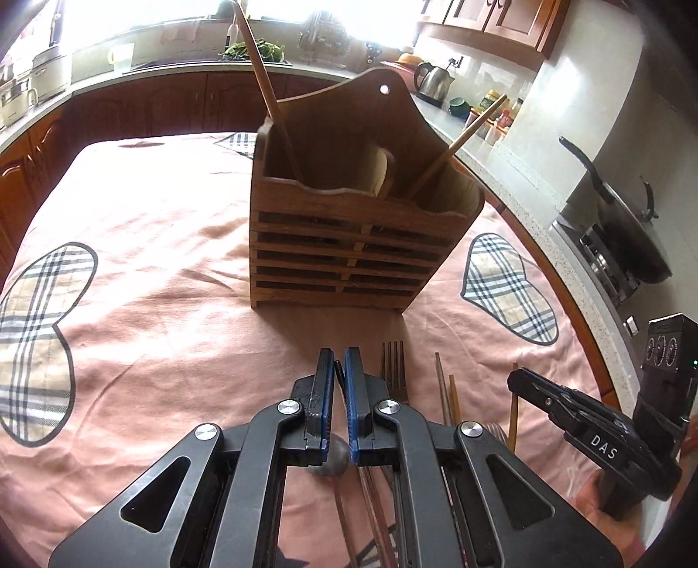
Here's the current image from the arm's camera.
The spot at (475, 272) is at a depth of 12.8 in.
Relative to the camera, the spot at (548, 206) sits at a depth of 21.8 in.
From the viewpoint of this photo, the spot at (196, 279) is 8.2 in away.
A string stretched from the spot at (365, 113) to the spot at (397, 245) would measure 3.8 in.
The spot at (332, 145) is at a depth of 6.6 in.
